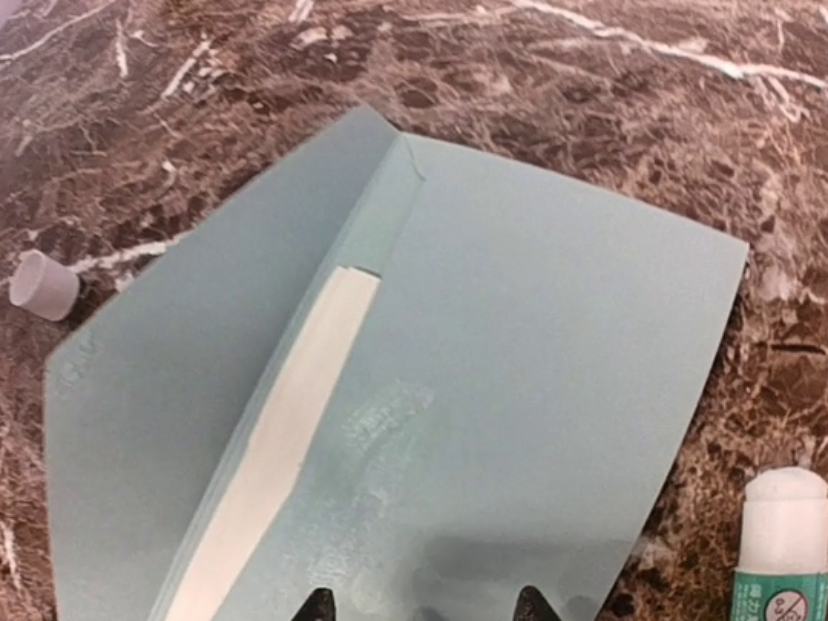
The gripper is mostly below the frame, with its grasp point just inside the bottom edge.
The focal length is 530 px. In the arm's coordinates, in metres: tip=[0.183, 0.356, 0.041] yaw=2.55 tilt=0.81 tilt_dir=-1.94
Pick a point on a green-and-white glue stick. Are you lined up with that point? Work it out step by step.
Green-and-white glue stick: at (782, 597)
Spot straight below the gripper: (446, 596)
Offset right in the picture: about 0.074 m
Offset up in the picture: about -0.004 m
Picture right, in the arm's axes = (cos(yaw), sin(yaw)) = (cos(2.55), sin(2.55)) = (-0.830, 0.558)
Picture up, in the arm's axes = (-sin(yaw), cos(yaw)) = (-0.558, -0.830)
Move = offset right * picture right + offset up * picture up = 0.074 * (-0.830, 0.558) + (-0.004) * (-0.558, -0.830) = (-0.059, 0.045) m
New position = tip + move = (0.183, 0.356) + (-0.059, 0.045) = (0.124, 0.401) m
Distance to move = sqrt((-0.059)^2 + 0.045^2) = 0.074 m
Lined up (within 0.02 m)? 0.074 >= 0.02, so no
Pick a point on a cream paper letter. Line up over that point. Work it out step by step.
Cream paper letter: at (272, 459)
Spot straight below the gripper: (446, 596)
Offset right in the picture: about -0.049 m
Offset up in the picture: about 0.033 m
Picture right, in the arm's axes = (cos(yaw), sin(yaw)) = (cos(2.55), sin(2.55)) = (-0.830, 0.558)
Picture up, in the arm's axes = (-sin(yaw), cos(yaw)) = (-0.558, -0.830)
Move = offset right * picture right + offset up * picture up = -0.049 * (-0.830, 0.558) + 0.033 * (-0.558, -0.830) = (0.022, -0.055) m
New position = tip + move = (0.183, 0.356) + (0.022, -0.055) = (0.205, 0.301) m
Distance to move = sqrt(0.022^2 + (-0.055)^2) = 0.059 m
Lined up to begin with (within 0.02 m)? 0.059 >= 0.02, so no
